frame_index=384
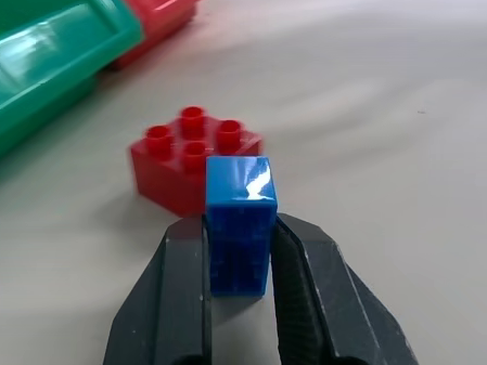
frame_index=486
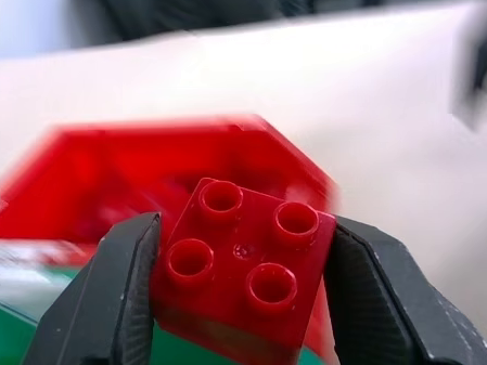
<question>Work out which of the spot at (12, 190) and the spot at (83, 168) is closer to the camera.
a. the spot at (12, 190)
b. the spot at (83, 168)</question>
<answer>a.</answer>
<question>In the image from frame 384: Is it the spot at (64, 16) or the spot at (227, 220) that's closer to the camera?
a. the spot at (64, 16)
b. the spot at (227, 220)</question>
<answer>b.</answer>
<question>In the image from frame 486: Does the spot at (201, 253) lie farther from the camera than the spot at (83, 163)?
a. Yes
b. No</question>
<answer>b.</answer>
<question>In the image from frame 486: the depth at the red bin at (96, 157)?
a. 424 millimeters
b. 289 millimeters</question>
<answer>b.</answer>
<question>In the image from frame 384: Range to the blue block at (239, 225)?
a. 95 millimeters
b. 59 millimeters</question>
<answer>a.</answer>
